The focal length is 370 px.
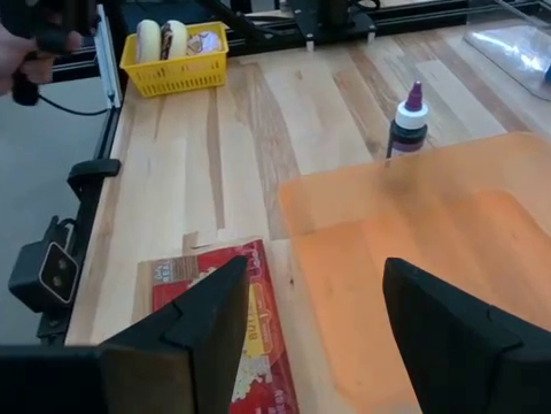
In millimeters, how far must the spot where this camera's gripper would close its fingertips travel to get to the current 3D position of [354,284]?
233

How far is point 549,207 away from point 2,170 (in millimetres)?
2270

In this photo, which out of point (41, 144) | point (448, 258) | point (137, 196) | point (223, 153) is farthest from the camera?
point (41, 144)

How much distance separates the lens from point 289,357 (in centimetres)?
29.0

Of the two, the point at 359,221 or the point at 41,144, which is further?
the point at 41,144

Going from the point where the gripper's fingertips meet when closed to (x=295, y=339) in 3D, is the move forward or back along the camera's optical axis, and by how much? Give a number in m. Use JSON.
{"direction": "forward", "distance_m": 0.190}

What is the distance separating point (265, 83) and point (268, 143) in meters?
0.149

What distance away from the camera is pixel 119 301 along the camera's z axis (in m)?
0.337

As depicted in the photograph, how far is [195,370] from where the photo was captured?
62mm

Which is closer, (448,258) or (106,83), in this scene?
(448,258)

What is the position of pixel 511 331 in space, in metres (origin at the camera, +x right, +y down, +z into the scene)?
(0.040, 0.021, 0.062)

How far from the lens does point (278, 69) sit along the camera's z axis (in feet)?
1.981

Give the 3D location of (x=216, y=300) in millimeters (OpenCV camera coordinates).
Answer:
(-12, 19, 76)

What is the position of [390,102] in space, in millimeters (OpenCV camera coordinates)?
(161, -145, 514)

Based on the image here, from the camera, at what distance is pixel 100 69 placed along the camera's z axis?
567 millimetres

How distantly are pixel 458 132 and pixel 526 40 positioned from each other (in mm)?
294

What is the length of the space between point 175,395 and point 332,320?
270mm

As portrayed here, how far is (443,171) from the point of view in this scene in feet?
1.190

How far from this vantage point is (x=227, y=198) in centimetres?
41.4

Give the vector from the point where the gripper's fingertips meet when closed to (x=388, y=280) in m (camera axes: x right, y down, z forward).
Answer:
(0.018, 0.001, -0.008)

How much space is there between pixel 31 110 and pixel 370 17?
7.639ft

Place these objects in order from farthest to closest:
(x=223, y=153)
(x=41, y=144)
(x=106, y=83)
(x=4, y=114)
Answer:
(x=4, y=114) > (x=41, y=144) > (x=106, y=83) > (x=223, y=153)

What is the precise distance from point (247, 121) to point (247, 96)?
6.5cm

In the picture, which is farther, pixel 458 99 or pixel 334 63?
pixel 334 63

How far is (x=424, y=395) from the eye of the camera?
81 mm

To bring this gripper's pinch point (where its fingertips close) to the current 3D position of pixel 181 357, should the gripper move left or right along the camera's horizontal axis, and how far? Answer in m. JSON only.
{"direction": "left", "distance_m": 0.027}

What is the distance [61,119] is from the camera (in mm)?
2193
